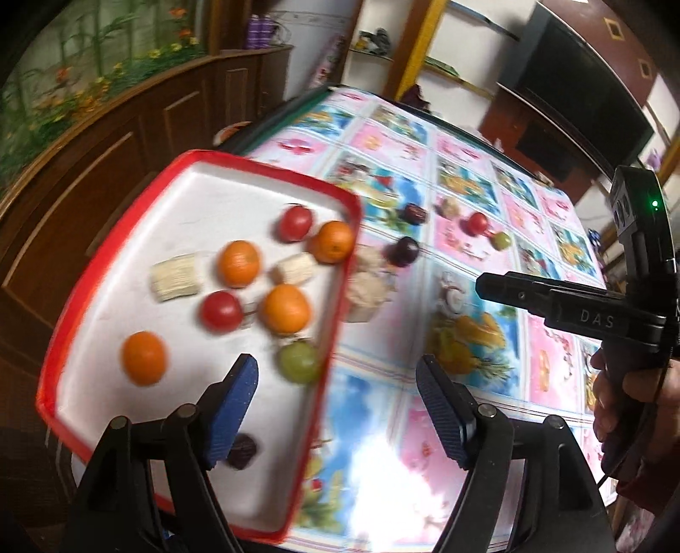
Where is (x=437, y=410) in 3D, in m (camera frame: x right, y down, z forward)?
(0.038, 0.047, 0.087)

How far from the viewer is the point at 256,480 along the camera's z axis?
124mm

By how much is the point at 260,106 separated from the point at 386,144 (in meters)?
1.20

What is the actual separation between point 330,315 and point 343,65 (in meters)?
1.44

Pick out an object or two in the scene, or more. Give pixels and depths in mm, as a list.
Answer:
- dark date (242, 452): 122 mm
- green fruit (298, 362): 155 mm
- red-rimmed white tray (128, 238): 171 mm

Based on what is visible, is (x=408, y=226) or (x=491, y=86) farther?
(x=491, y=86)

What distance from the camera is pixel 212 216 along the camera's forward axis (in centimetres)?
21.8

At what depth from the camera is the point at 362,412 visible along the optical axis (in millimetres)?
171

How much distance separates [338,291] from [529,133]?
5.794ft

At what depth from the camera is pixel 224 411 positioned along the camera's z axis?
75mm

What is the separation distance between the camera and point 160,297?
156 mm

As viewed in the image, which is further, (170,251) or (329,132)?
(329,132)

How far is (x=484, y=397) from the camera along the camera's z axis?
7.64 inches

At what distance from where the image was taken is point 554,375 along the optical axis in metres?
0.22

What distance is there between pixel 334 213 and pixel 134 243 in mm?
200

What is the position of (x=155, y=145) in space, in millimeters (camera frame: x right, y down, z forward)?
(-705, -552, 722)

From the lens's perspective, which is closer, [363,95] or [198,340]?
[198,340]

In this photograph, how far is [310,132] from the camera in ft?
1.10
